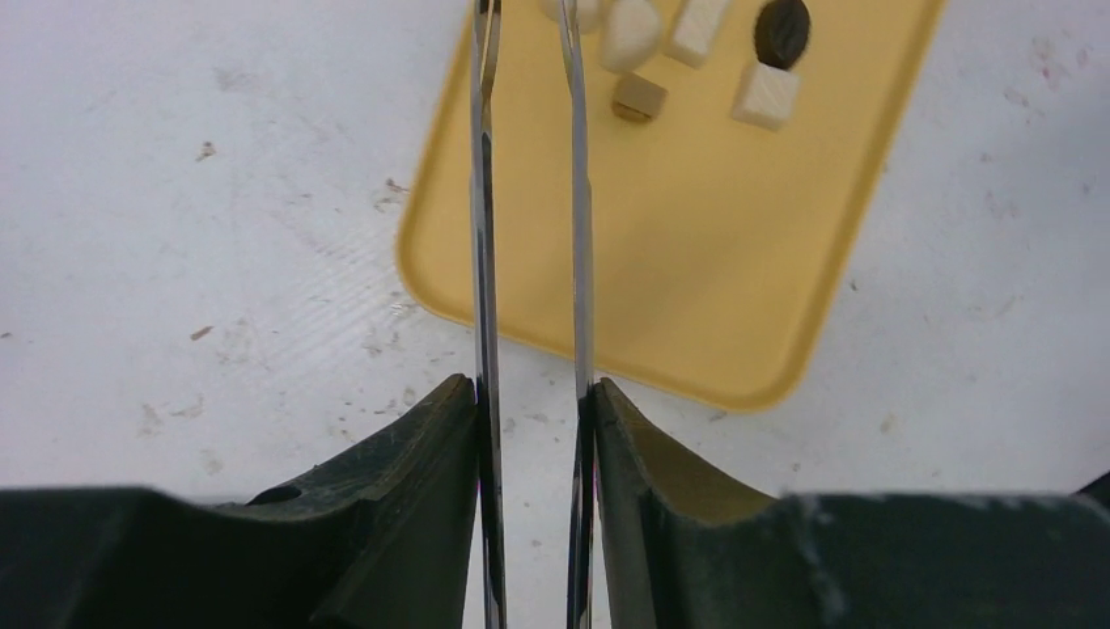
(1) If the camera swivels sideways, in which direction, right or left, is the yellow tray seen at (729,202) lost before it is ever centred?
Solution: left
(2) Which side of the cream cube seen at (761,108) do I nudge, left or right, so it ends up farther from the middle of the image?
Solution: left
